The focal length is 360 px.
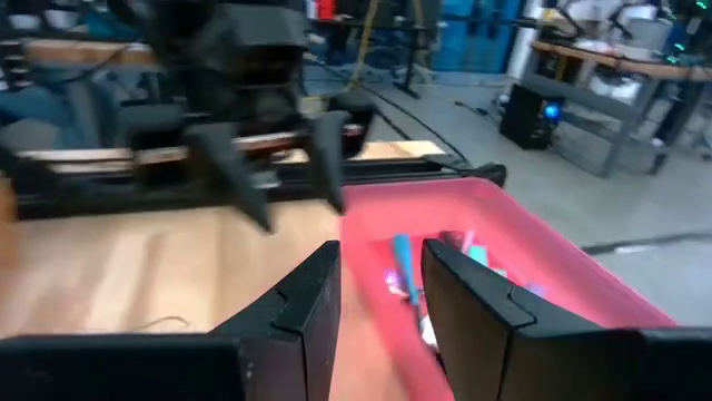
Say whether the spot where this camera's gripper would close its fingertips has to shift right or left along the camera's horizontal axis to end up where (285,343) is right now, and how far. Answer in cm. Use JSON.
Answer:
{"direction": "left", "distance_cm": 2.1}

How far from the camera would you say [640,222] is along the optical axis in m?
2.320

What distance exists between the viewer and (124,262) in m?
0.348

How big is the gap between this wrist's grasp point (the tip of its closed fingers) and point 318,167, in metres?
0.184

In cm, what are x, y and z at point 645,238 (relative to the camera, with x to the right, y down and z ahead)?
(171.9, 23.1, 214.7)

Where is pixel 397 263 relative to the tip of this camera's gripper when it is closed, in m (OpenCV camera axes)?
(0.032, 0.049, 0.282)

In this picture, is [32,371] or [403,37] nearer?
[32,371]

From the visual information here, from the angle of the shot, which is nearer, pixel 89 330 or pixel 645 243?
pixel 89 330

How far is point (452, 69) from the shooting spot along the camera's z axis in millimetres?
5229

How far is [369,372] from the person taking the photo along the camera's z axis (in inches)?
10.90

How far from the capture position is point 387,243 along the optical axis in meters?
0.420

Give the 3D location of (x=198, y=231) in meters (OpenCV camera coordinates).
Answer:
(-0.178, 0.034, 0.404)

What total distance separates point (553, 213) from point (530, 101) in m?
1.369

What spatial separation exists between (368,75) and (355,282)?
4.707m

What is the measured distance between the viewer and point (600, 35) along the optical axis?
3008 mm

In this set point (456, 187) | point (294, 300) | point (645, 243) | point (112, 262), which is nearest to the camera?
point (294, 300)

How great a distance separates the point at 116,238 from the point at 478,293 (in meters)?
0.409

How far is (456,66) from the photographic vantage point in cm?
521.4

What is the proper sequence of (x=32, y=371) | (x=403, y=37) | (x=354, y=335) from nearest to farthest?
(x=32, y=371) → (x=354, y=335) → (x=403, y=37)

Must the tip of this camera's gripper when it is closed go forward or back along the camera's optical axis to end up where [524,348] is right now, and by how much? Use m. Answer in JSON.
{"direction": "back", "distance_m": 0.048}

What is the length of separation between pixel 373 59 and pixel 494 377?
16.220 feet

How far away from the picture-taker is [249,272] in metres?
0.357

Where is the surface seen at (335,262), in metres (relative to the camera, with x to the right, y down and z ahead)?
(-0.006, 0.016, 0.091)

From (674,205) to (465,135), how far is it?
1669mm

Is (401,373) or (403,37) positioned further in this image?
(403,37)

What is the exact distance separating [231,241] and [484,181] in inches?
11.86

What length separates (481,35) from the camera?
500.1cm
